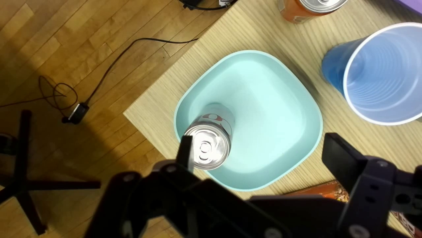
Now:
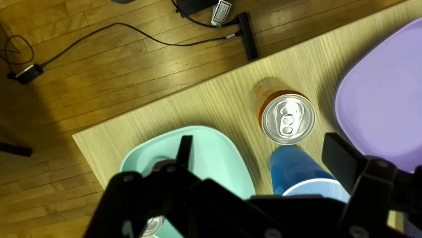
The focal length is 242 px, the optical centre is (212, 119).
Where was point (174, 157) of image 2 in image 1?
[221, 101]
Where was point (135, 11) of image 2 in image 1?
[147, 23]
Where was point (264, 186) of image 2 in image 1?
[326, 102]
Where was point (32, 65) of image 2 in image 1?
[78, 104]
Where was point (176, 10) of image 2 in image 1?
[184, 6]
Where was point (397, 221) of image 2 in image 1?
out of view
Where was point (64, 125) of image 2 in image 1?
[119, 150]
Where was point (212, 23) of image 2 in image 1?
[220, 4]
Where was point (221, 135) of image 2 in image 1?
[260, 53]
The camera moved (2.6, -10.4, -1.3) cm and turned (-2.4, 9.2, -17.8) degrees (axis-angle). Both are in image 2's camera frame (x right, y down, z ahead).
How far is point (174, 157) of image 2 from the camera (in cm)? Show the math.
Same point in image 1: (221, 101)
Lens distortion: small
With the camera's turn undone = (221, 101) rotated by (2.4, -9.2, 17.8) degrees = (189, 88)
Disparity in y = 88 - 157 = -69 px
Pixels from centre = 88 - 119 = -31 px
Depth = (focal length × move down - pixels from centre × move ahead) / disparity = (242 × (-10.4) - (-31) × (-1.3)) / (-69) = (-2516.8 - 40.3) / (-69) = -2557.1 / (-69) = 37.1 cm
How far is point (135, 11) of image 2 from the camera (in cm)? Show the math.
Same point in image 1: (147, 23)
Lens distortion: small
With the camera's turn undone = (147, 23) rotated by (2.4, -9.2, 17.8) degrees = (139, -16)
Disparity in y = -16 - 11 = -27 px
Pixels from centre = -16 - 119 = -135 px
Depth = (focal length × move down - pixels from centre × move ahead) / disparity = (242 × (-10.4) - (-135) × (-1.3)) / (-27) = (-2516.8 - 175.5) / (-27) = -2692.3 / (-27) = 99.7 cm
